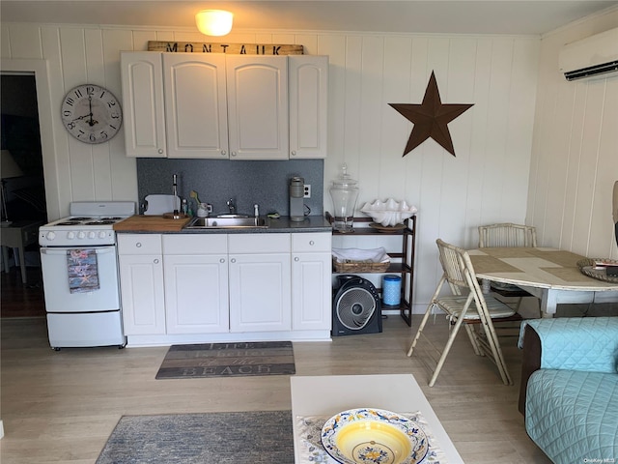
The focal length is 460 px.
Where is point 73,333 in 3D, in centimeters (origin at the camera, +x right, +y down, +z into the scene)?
(-168, 72, 331)

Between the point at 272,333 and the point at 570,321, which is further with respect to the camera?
the point at 272,333

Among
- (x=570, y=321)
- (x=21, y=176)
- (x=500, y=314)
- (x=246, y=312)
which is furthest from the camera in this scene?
(x=21, y=176)

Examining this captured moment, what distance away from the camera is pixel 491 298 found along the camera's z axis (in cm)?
316

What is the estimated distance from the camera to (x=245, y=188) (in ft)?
12.6

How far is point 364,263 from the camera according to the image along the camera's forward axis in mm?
3623

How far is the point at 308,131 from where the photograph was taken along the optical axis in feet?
11.6

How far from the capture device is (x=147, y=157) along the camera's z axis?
3.51m

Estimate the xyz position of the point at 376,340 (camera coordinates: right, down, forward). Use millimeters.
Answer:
(516, 835, 3562)

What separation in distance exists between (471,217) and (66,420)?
3347mm

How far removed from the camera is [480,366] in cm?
313

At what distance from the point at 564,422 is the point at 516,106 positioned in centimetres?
282

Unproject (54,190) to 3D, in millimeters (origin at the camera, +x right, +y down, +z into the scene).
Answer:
(-2045, -330, 3727)

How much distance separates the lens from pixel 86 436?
240cm

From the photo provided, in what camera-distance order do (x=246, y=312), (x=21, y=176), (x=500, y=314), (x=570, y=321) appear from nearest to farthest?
(x=570, y=321) → (x=500, y=314) → (x=246, y=312) → (x=21, y=176)

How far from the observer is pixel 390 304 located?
392cm

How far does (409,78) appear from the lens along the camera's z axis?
3.82 meters

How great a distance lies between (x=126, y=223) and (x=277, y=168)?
4.11 ft

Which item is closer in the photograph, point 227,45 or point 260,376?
point 260,376

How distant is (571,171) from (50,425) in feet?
12.4

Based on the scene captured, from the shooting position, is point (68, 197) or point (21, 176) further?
point (21, 176)

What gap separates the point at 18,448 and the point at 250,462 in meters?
1.17

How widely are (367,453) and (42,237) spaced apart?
8.84 feet
